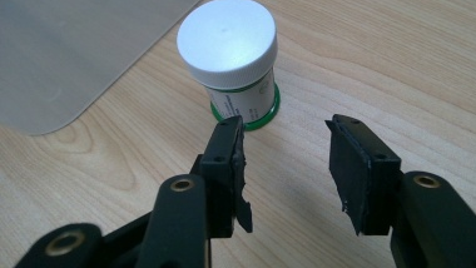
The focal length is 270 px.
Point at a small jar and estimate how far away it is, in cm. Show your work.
Location: (227, 30)
Edges: (188, 66), (273, 62)
Apparent size = √((273 - 188)² + (66 - 62)²) = 85 px
True size ≈ 3.3 cm
Distance from the camera = focal length · true size / apparent size = 270 · 3.3 / 85 = 10.5 cm
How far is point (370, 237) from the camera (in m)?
0.120
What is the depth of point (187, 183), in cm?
6.6
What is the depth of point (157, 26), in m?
0.187
